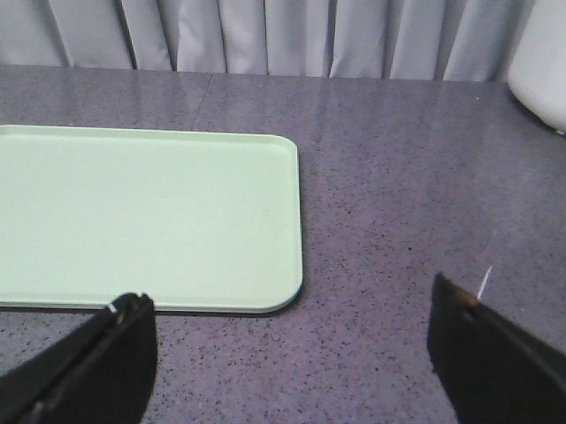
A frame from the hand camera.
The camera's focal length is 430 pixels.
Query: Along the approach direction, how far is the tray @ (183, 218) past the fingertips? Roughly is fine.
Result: 28 centimeters
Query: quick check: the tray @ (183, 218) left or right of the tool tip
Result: left
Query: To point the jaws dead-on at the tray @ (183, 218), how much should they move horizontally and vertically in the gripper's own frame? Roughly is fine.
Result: 10 centimeters to the left; 9 centimeters down
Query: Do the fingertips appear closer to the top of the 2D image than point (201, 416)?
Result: yes
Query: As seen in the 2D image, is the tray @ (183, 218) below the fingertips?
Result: no
